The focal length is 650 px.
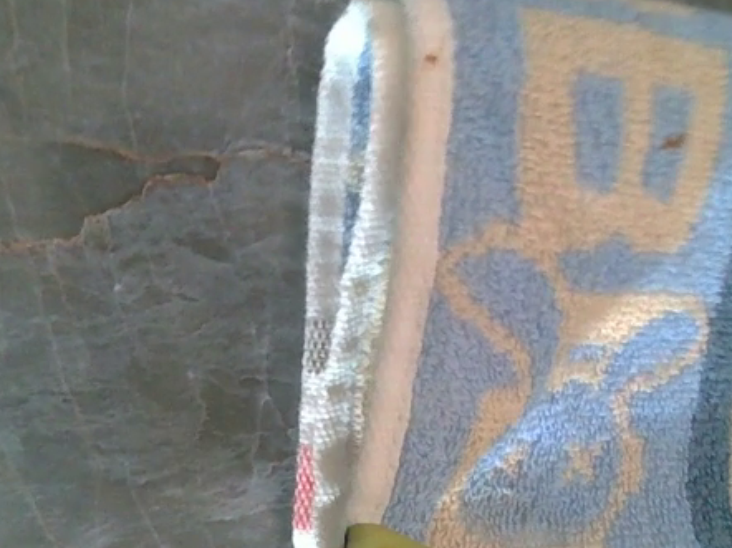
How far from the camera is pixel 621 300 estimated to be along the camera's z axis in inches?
4.96

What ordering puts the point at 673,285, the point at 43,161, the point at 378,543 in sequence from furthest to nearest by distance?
the point at 673,285, the point at 43,161, the point at 378,543

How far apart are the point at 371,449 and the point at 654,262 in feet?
0.214

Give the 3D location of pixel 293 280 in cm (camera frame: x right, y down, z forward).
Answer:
(-1.4, 0.1, 12.2)

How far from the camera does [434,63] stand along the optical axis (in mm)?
109

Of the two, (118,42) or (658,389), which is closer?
(118,42)

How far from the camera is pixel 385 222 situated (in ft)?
0.362

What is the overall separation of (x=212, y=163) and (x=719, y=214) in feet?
0.319

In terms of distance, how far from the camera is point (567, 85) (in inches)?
4.66

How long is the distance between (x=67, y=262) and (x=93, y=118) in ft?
0.080

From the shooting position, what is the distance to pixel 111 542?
117 mm

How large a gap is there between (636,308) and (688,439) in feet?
0.102

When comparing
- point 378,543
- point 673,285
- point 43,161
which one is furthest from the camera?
point 673,285

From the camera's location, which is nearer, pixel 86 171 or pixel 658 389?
pixel 86 171

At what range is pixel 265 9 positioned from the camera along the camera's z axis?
11.4 cm

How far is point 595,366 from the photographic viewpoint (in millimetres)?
126

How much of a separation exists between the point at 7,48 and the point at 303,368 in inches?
2.82

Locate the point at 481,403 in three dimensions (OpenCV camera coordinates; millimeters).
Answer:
(21, 24, 119)

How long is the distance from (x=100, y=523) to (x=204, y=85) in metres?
0.082

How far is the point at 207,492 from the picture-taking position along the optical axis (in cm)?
12.1

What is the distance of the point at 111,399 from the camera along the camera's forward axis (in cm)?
11.4

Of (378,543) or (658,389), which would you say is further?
(658,389)

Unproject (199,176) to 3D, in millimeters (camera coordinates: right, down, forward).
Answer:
(-29, -17, 114)
